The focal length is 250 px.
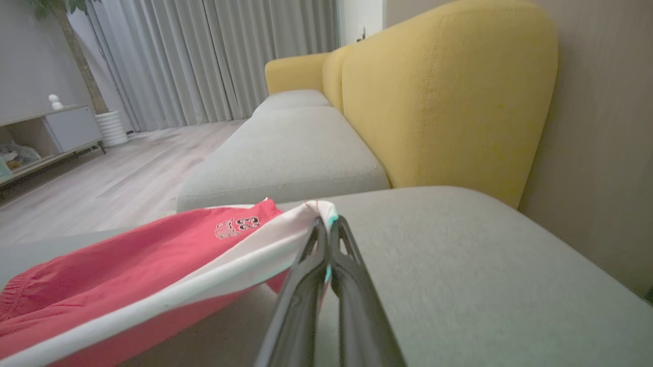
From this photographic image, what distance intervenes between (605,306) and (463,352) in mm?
163

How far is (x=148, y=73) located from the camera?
3206mm

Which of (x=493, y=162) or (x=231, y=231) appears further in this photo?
(x=493, y=162)

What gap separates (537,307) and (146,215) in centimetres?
153.2

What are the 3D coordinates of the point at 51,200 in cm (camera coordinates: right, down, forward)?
(-185.8, -2.7, 161.2)

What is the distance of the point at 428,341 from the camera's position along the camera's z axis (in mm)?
206

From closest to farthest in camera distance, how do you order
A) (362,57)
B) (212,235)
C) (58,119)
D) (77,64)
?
1. (212,235)
2. (362,57)
3. (58,119)
4. (77,64)

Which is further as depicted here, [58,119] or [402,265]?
[58,119]

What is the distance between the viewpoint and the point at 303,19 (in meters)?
3.094

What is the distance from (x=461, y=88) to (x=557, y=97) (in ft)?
0.789

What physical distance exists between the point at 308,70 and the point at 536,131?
248.1cm

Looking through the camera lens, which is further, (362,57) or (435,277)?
(362,57)

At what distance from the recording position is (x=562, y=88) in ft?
1.672

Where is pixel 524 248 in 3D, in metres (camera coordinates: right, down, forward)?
(0.243, 0.055, 0.302)

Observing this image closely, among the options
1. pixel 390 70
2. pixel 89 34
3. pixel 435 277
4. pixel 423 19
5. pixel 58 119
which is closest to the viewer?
pixel 435 277

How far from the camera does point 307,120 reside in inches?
44.45

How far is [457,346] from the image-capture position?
201mm

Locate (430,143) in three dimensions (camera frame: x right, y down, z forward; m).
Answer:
(0.227, -0.132, 0.546)

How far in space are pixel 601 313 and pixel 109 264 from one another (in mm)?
498

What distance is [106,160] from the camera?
2.320 meters

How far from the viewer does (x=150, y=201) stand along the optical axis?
141.6 centimetres

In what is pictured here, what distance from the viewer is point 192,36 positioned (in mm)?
3068

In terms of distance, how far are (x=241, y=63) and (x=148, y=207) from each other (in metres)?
2.668
